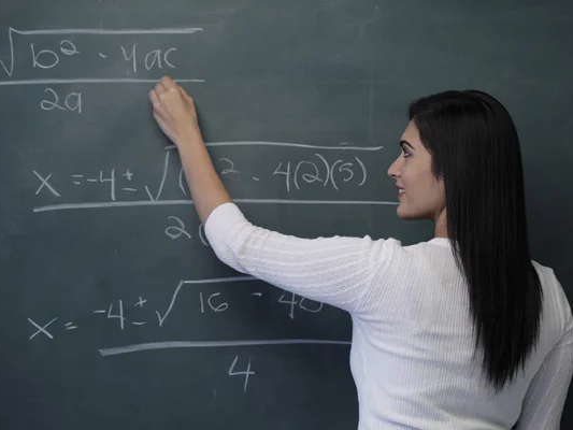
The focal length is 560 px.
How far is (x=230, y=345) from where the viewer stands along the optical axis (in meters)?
1.42

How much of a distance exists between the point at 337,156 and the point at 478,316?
59cm

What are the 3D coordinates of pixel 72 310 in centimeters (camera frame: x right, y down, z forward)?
(-52, 23, 136)

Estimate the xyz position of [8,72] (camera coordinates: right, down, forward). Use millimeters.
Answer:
(-664, -340, 1321)

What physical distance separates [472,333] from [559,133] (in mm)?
761

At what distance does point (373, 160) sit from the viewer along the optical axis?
4.76 feet

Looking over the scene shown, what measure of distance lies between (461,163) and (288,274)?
0.38m

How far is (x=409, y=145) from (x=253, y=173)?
0.44 metres

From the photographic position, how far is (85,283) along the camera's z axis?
1.36 m

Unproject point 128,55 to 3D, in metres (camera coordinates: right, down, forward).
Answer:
(-0.38, -0.39, 1.35)

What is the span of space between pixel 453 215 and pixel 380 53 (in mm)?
595

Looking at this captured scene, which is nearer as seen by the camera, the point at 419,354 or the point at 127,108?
the point at 419,354

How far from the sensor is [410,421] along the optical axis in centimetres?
103

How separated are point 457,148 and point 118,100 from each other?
81 cm

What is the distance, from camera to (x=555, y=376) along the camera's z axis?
119 cm

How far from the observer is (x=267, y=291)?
144 cm

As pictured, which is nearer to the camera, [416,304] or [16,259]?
[416,304]

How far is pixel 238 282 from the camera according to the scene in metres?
1.42

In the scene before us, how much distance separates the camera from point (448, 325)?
3.30 feet

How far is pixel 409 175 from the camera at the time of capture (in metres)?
1.10

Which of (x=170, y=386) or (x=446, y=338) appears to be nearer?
(x=446, y=338)
